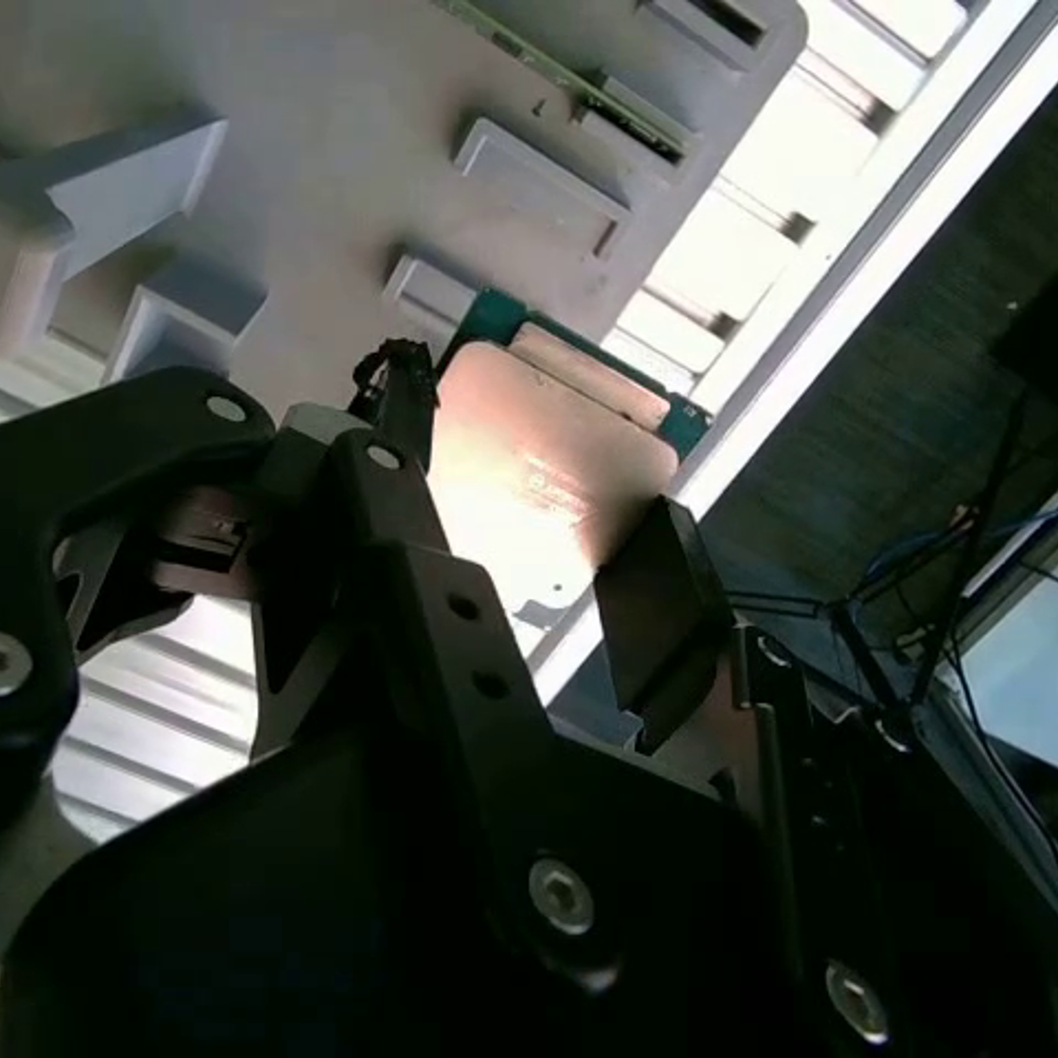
Planning a pinch grasp on the grey plastic holder block at 527,177: how wide is it? Answer in centimetres. Reply in plain English.

The grey plastic holder block at 527,177: about 1.8 cm.

wondering how long the grey plastic holder block at 527,177 is
Answer in centimetres. Reply in plain English.

5.6 cm or so.

